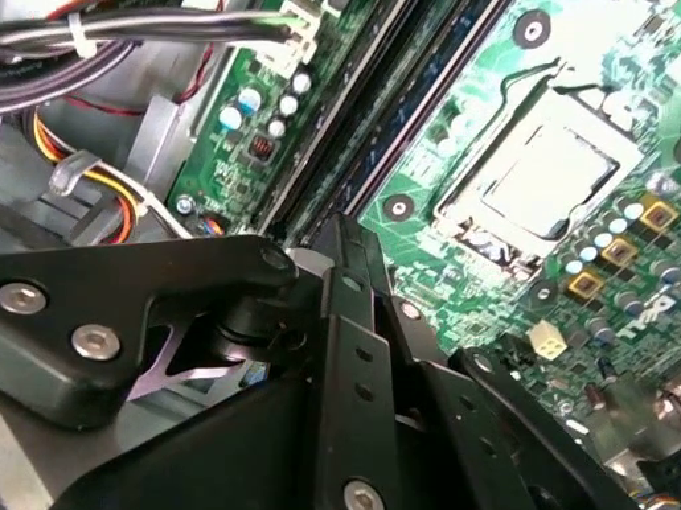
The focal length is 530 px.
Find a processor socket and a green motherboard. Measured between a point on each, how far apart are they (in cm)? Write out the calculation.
Processor socket: at (552, 159), depth ≈ 18.8 cm
Green motherboard: at (552, 216), depth ≈ 20.0 cm
Offset across the image ≈ 2.0 cm
Depth offset = 20.0 - 18.8 = 1.2 cm
Total distance = √(offset across the image² + depth offset²) = √(2.0² + 1.2²) = 2.3 cm
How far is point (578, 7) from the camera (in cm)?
16.5
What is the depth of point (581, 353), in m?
0.242
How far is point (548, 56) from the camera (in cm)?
17.4
